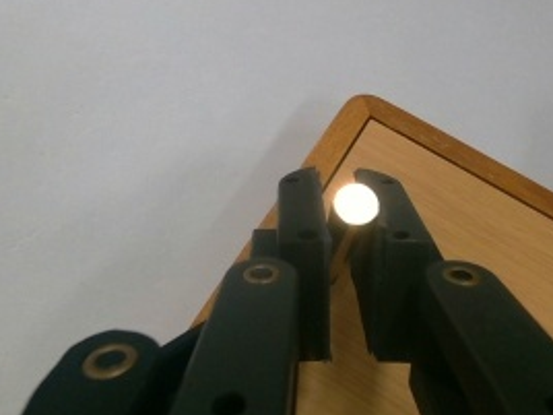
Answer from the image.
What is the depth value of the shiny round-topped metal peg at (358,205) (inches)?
Somewhere near 3.6 in.

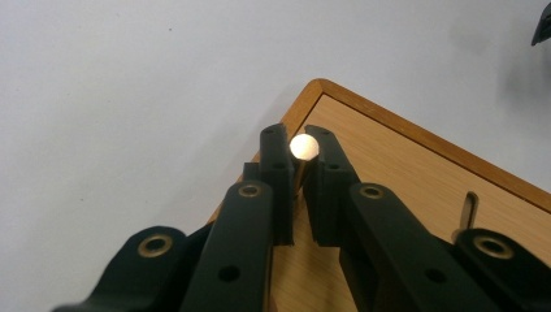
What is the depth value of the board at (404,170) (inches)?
Somewhere near 4.7 in.

